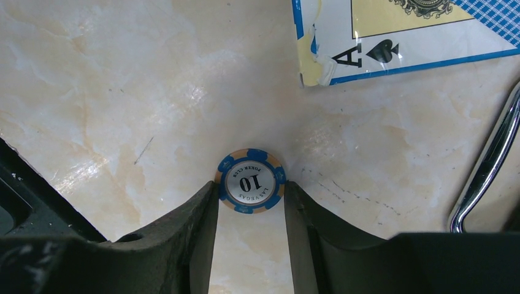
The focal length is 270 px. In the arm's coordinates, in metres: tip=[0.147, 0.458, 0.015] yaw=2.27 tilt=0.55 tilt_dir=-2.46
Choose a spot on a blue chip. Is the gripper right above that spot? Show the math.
Blue chip: pixel (249, 177)
Going straight down, the gripper lands at: (253, 185)
Error right in the picture ≈ -0.002 m
Error up in the picture ≈ 0.006 m
Picture right, in the arm's axes = (cos(yaw), sin(yaw)) = (cos(2.27), sin(2.27)) = (-0.644, 0.765)
Picture up, in the arm's axes = (-sin(yaw), cos(yaw)) = (-0.765, -0.644)
Move = error right * picture right + error up * picture up = -0.002 * (-0.644, 0.765) + 0.006 * (-0.765, -0.644) = (-0.003, -0.005) m
Goal = tip + move = (0.147, 0.458) + (-0.003, -0.005) = (0.144, 0.453) m
Length of the move = sqrt((-0.003)^2 + (-0.005)^2) = 0.006 m
Lined up (within 0.02 m)? 0.006 < 0.02, so yes
